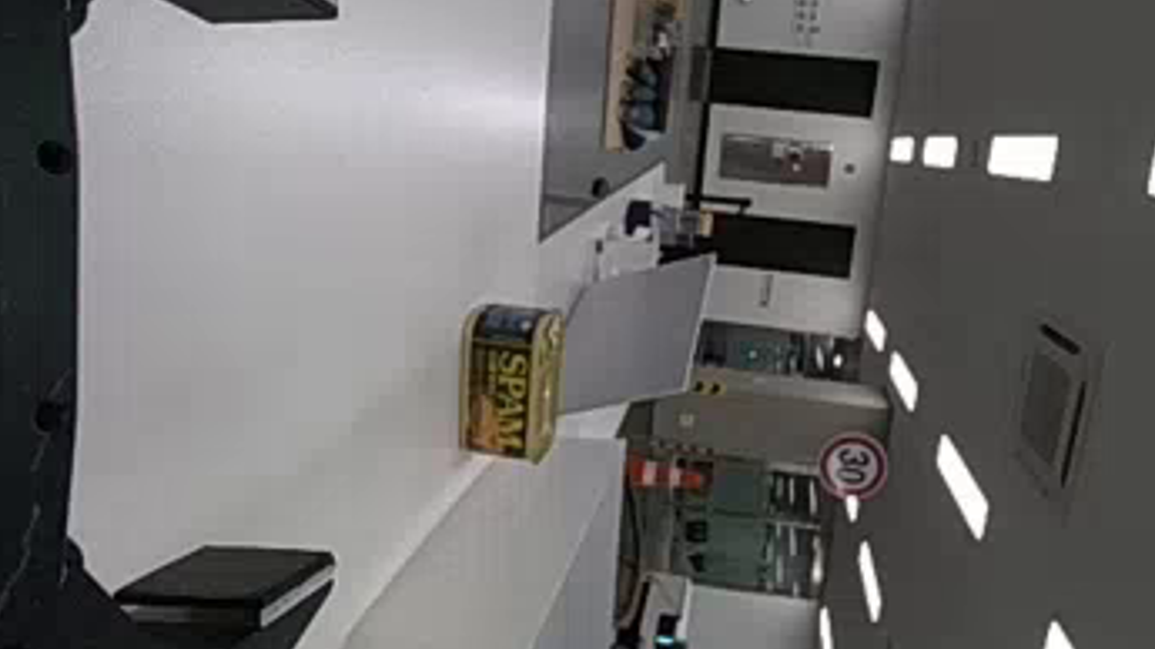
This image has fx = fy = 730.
### For the slowest grab of the round sign, should the gripper parked at the right or left edge of the picture be used?
Left.

### If the robot turns its camera a little to the right, does the round sign move toward the middle of the view?
Yes.

